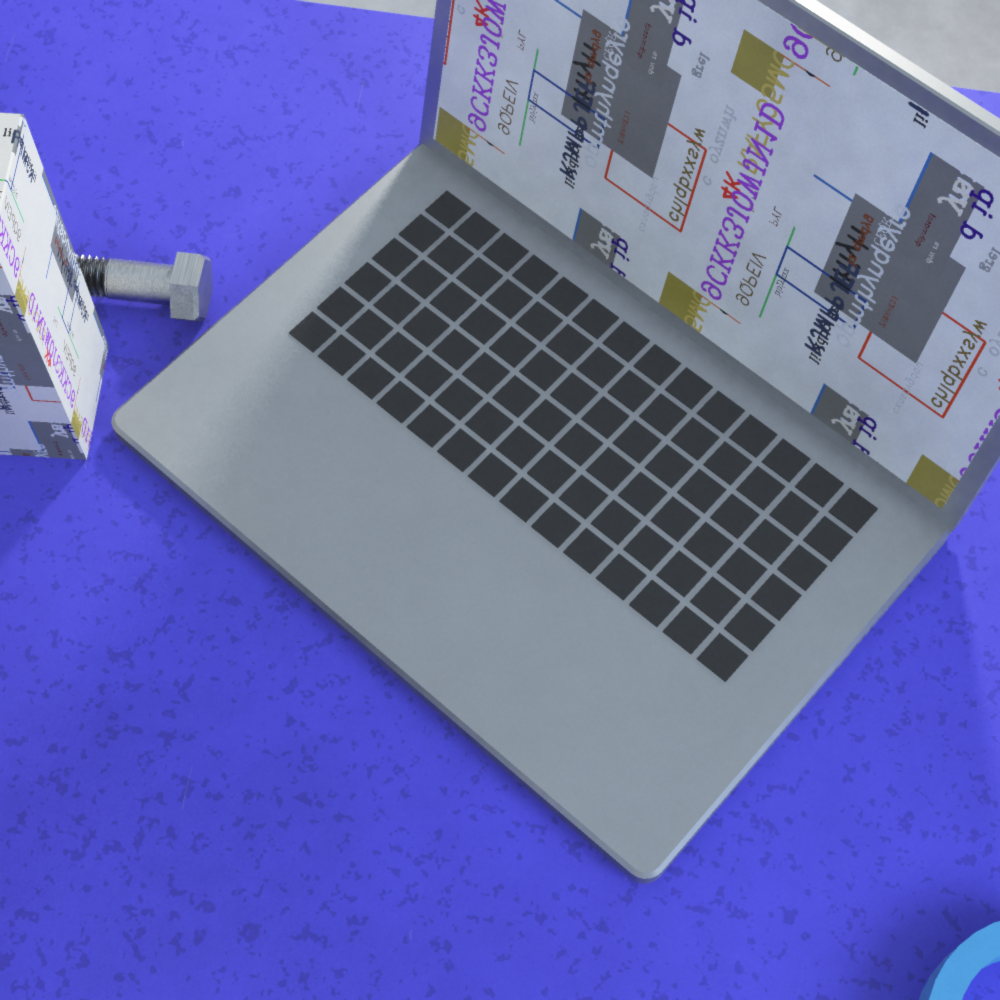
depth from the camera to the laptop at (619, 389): 80.5 centimeters
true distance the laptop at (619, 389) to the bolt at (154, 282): 22.5 centimeters
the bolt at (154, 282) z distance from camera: 81.6 centimeters
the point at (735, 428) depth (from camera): 79.8 centimeters
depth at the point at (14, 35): 91.3 centimeters
